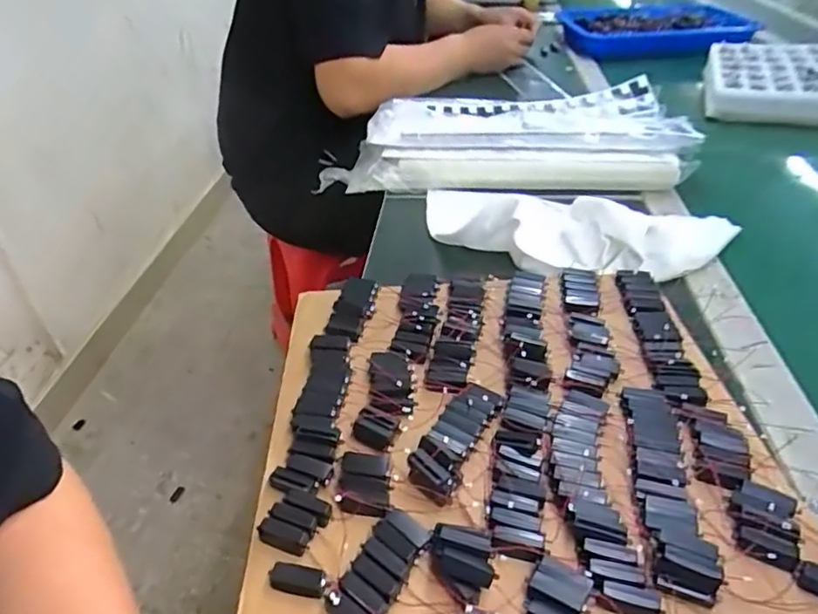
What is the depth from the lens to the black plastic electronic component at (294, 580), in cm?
30.1
